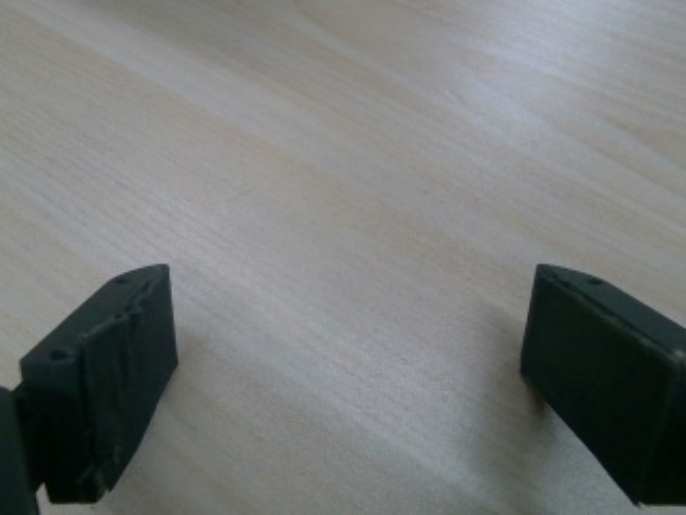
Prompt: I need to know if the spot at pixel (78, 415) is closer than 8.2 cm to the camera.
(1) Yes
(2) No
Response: 1

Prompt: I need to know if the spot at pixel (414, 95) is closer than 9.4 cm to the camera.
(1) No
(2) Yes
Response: 1

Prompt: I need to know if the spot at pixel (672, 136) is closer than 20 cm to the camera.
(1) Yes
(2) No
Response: 1

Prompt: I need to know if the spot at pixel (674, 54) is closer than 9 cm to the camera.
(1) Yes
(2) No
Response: 2

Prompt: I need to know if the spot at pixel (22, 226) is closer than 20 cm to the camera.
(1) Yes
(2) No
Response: 1

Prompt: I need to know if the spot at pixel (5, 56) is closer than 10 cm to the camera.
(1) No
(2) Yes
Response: 1

